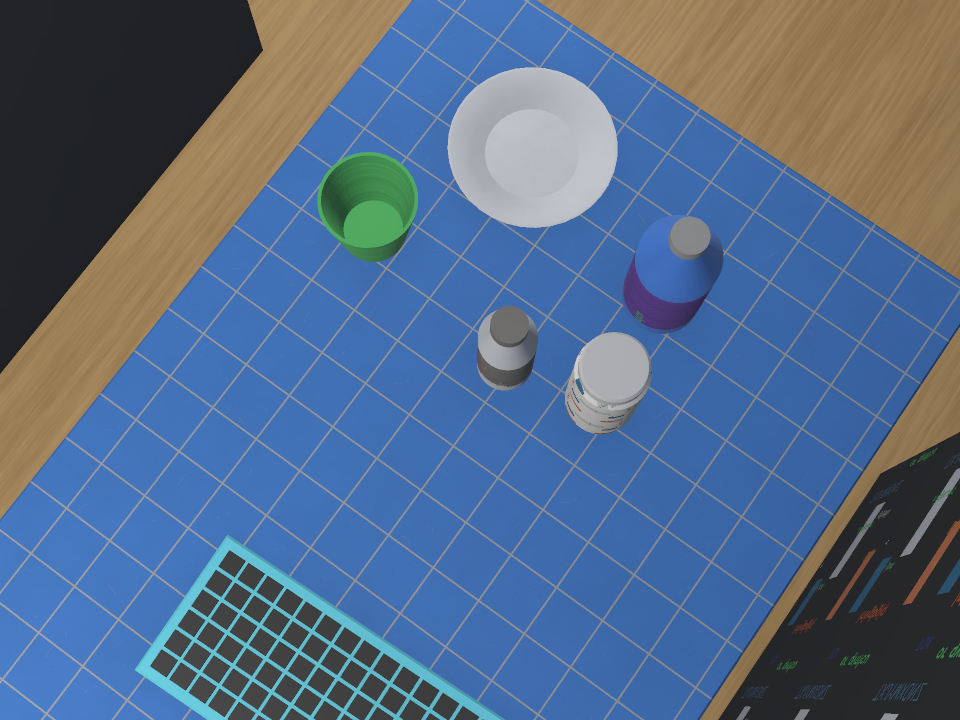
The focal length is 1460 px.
Give me the range from the camera to the bottle at (506, 348).

Depth: 1.13 m.

Give me the range from the camera to the jar at (608, 382).

Depth: 1.11 m.

Give me the range from the camera to the cup at (368, 204).

Depth: 1.28 m.

